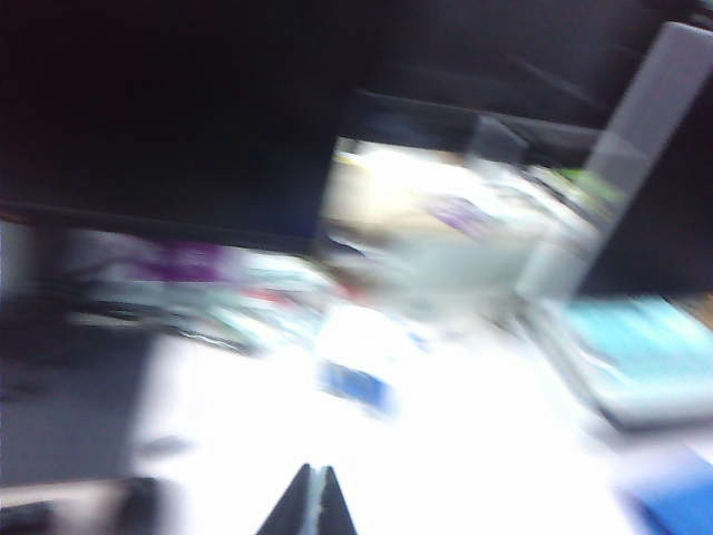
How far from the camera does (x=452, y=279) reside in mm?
812

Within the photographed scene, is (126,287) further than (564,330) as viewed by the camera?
No

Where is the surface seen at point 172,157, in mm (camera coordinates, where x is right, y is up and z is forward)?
(-147, 84, 384)

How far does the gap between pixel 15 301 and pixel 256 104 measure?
0.370 m

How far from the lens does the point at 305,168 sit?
16.01 inches

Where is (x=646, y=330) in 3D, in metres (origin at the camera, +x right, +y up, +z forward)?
(0.432, -0.095, 0.783)

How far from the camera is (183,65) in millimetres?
348

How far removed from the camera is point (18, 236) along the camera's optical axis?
503mm

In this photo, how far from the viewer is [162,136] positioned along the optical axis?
1.228ft

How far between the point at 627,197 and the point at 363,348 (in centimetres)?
38.2

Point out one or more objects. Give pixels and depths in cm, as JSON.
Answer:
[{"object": "rag", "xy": [668, 506], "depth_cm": 63.2}]

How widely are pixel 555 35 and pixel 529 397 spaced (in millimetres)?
547

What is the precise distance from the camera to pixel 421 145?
2.751 feet

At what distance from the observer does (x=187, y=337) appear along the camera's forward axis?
2.249 ft

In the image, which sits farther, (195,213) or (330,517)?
(195,213)

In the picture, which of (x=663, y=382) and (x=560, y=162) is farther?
(x=560, y=162)

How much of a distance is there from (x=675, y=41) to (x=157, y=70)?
1.476ft

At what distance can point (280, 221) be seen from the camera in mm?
430
